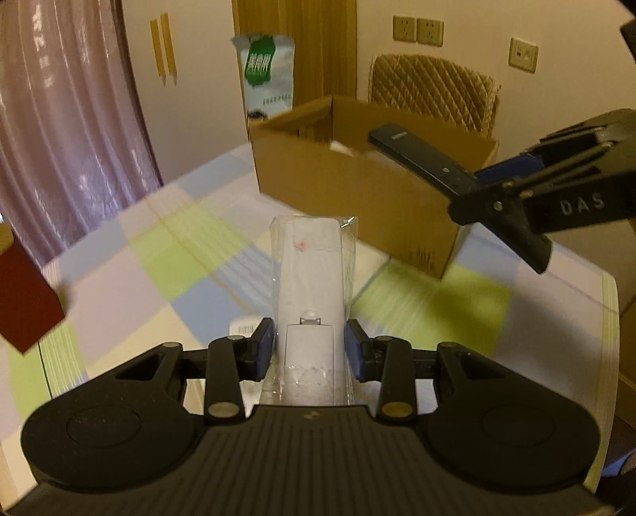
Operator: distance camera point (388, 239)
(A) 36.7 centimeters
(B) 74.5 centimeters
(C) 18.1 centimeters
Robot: (A) 36.7 centimeters
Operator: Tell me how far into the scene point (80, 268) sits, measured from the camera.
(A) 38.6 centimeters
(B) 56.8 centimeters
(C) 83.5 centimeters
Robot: (A) 38.6 centimeters
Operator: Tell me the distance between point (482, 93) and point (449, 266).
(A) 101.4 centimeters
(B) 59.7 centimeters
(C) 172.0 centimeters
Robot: (B) 59.7 centimeters
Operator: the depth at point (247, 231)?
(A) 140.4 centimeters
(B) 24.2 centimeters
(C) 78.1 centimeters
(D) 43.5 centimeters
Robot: (D) 43.5 centimeters
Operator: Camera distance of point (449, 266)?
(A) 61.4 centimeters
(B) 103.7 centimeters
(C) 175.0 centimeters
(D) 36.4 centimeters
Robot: (D) 36.4 centimeters
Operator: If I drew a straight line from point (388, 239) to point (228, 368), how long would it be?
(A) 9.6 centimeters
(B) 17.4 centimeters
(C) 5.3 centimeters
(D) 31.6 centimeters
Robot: (D) 31.6 centimeters
